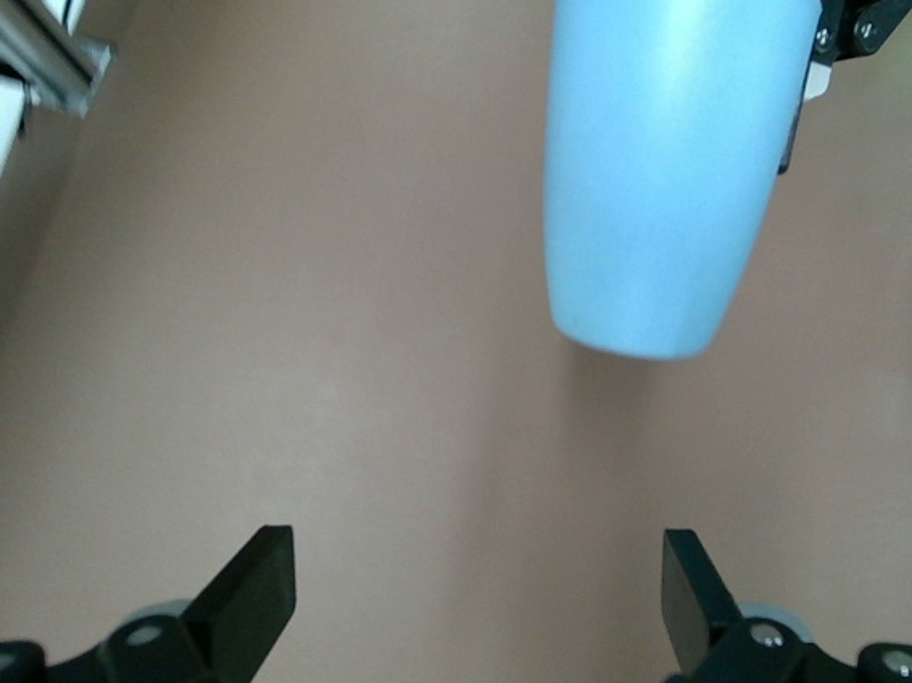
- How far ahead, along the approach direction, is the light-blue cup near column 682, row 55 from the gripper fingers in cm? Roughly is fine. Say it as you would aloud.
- one centimetre
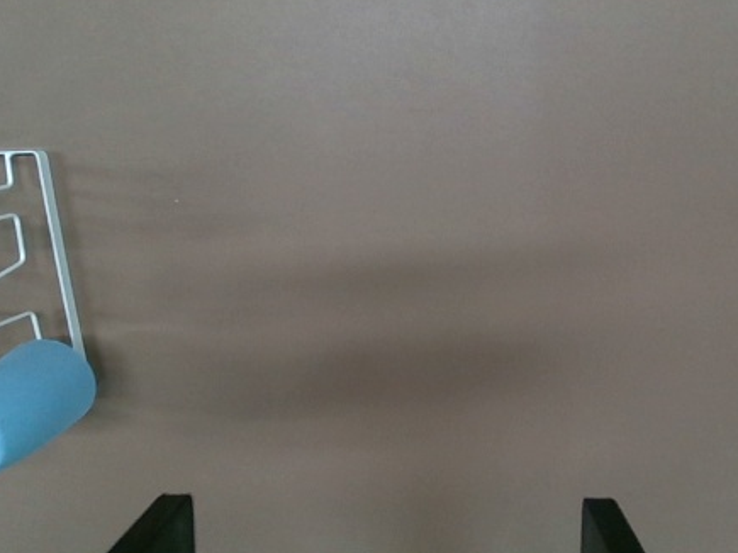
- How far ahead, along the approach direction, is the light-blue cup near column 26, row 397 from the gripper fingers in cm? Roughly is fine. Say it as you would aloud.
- thirty-two centimetres
